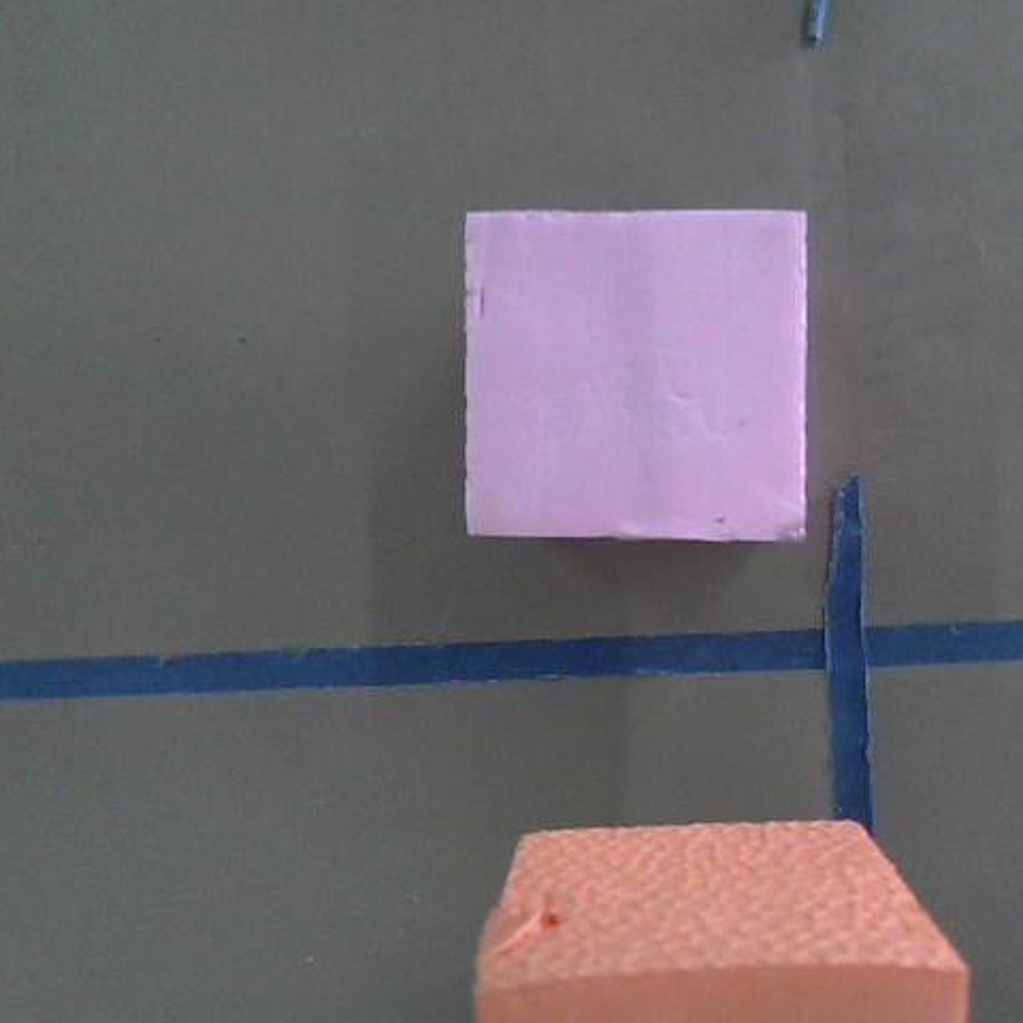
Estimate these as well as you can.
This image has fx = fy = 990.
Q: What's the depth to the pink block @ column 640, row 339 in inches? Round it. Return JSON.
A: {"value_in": 7}
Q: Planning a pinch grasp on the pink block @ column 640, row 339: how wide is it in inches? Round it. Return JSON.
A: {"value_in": 2}
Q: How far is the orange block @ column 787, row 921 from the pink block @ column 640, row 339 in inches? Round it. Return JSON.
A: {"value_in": 4}
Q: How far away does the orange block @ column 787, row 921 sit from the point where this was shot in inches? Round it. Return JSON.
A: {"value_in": 4}
